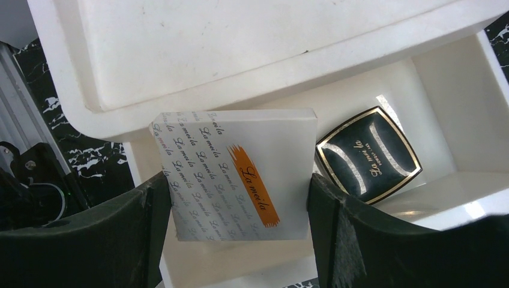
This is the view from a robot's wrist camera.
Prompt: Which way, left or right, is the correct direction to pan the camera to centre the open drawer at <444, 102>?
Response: right

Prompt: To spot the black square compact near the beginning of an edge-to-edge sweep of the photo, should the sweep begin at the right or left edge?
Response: right

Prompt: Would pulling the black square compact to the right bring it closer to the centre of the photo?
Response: no

